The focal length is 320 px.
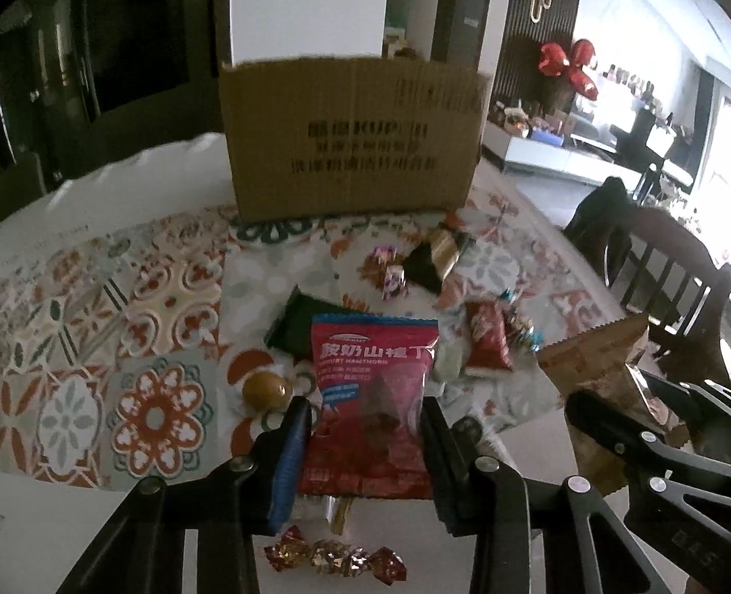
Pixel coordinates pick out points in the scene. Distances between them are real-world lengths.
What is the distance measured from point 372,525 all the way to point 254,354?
0.419 feet

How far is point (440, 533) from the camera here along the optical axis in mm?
129

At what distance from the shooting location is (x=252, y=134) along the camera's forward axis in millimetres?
219

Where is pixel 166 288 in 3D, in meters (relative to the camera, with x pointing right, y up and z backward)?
(-0.167, 0.010, -0.230)

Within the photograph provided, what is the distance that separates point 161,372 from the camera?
7.07 inches

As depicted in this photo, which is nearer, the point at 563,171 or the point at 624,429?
the point at 624,429

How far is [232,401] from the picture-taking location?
0.173m

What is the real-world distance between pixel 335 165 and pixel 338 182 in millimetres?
18

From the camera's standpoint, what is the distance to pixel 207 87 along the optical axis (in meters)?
0.479

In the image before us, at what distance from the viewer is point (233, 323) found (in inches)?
8.32

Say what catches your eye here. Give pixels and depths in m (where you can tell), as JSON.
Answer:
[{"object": "dark green packet", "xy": [300, 319], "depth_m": 0.204}, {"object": "small red packet", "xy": [489, 340], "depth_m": 0.194}, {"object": "round gold ball candy", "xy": [265, 392], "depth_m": 0.165}, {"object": "patterned tablecloth", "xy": [109, 335], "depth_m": 0.194}, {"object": "twist-wrapped candy", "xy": [336, 557], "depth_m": 0.106}, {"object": "table", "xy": [21, 495]}]

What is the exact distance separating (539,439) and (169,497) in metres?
0.199

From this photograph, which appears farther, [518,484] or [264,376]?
[264,376]

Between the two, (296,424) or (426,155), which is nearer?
(296,424)

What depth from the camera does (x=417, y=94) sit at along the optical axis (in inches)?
8.72

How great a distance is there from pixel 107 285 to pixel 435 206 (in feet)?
1.108

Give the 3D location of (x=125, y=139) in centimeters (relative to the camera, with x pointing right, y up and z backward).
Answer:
(-50.2, 34.8, -46.6)

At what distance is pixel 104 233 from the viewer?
286 mm
